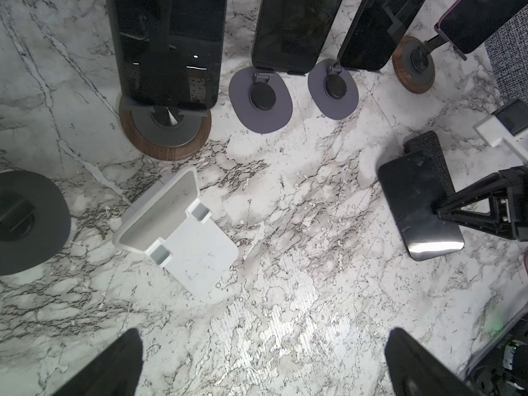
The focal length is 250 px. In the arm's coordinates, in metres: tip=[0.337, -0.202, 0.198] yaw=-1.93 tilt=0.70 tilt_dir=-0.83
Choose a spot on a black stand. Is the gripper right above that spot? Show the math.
Black stand: at (2, 215)
Where the gripper would land: (197, 278)
Gap right in the picture ≈ -0.143 m
Gap up in the picture ≈ 0.054 m
Picture right, in the arm's axes = (cos(yaw), sin(yaw)) = (cos(-1.93), sin(-1.93)) = (-0.352, -0.936)
Picture up, in the arm's axes = (-sin(yaw), cos(yaw)) = (0.936, -0.352)
Move = gap right × picture right + gap up × picture up = -0.143 × (-0.352, -0.936) + 0.054 × (0.936, -0.352) = (0.101, 0.115) m
Goal = tip + move = (0.337, -0.202) + (0.101, 0.115) = (0.438, -0.087) m
Length of the move = √(0.101² + 0.115²) = 0.153 m
Lined up (within 0.02 m)? 0.153 ≥ 0.02, so no
